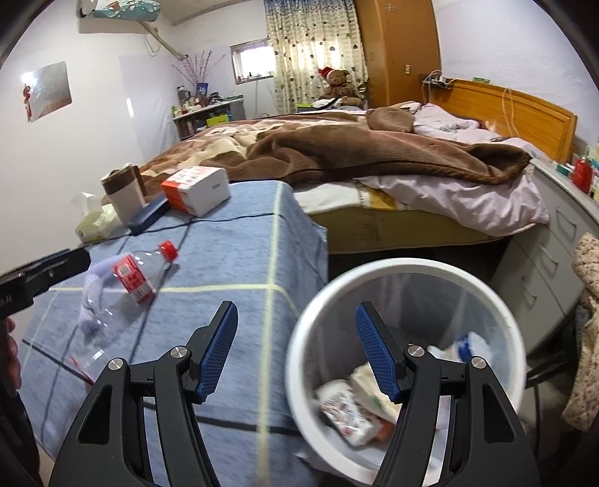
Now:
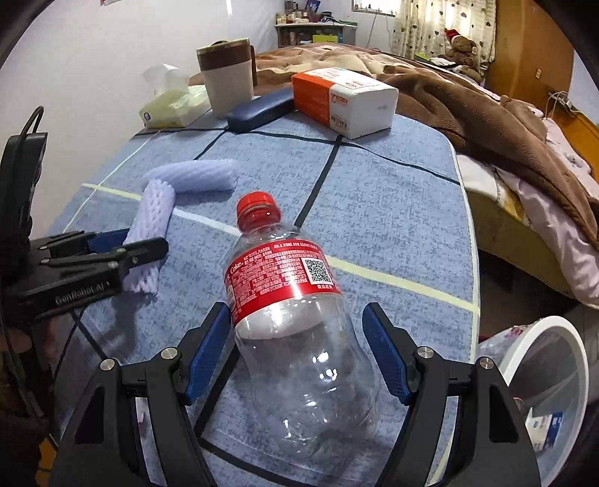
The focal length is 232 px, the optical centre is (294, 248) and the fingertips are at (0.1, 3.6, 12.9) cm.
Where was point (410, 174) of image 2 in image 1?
[230, 225]
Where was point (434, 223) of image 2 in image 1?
[242, 248]
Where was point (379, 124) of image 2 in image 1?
[219, 198]
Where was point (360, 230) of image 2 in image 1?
[192, 269]
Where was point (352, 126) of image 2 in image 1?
[197, 208]
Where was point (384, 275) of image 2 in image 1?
[201, 287]
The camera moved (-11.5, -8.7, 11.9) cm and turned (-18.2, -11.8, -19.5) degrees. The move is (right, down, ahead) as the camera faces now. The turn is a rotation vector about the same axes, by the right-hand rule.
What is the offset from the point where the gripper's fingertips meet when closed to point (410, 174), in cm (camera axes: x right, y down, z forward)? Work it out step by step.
In image 1: (230, 225)
Lens distortion: too large to triangulate
Depth by eye ≈ 21.6 cm
Right of the camera ≈ 12.4 cm
Down from the camera ≈ -7.9 cm
From the fingertips = (right, down, depth) − fingertips = (12.4, -7.9, 21.6) − (0.1, 3.6, 12.9) = (12.3, -11.5, 8.7) cm
Between the fingers? no
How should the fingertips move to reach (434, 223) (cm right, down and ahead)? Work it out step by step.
In image 1: (242, 248)
Lens distortion: too large to triangulate
Depth by eye ≈ 18.0 cm
Right of the camera ≈ 12.7 cm
Down from the camera ≈ -2.2 cm
From the fingertips = (right, down, depth) − fingertips = (12.7, -2.2, 18.0) − (0.1, 3.6, 12.9) = (12.6, -5.8, 5.1) cm
Between the fingers? no
